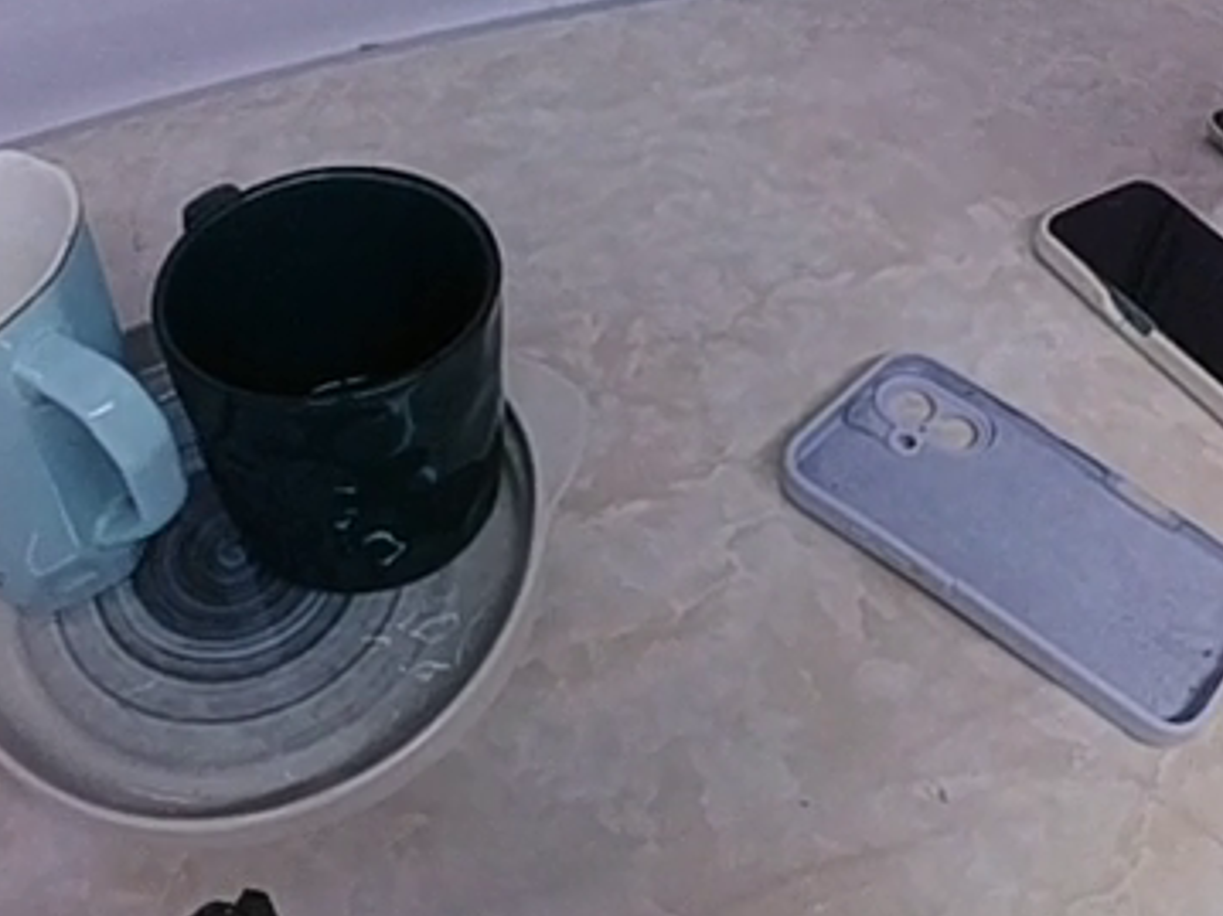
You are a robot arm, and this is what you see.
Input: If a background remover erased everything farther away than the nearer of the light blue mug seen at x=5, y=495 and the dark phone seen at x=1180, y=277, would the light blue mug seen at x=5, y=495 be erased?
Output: no
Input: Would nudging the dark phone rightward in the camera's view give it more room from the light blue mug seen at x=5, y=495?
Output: yes
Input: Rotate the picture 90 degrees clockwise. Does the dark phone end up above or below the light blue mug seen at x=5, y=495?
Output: below
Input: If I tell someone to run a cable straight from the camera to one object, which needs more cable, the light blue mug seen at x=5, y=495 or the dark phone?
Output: the dark phone
